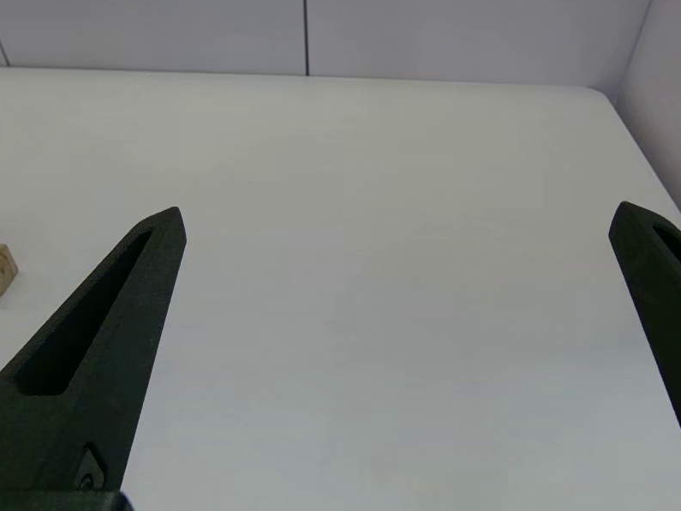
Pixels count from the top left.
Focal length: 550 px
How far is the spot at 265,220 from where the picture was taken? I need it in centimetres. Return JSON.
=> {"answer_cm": 47.3}
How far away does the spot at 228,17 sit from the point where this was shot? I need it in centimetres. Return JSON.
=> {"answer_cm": 63.3}
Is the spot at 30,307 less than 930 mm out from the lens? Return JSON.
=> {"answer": true}
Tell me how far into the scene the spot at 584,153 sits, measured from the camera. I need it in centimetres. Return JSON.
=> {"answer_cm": 55.4}
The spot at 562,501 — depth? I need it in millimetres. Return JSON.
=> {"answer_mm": 296}
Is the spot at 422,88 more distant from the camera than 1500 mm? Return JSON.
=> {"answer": false}
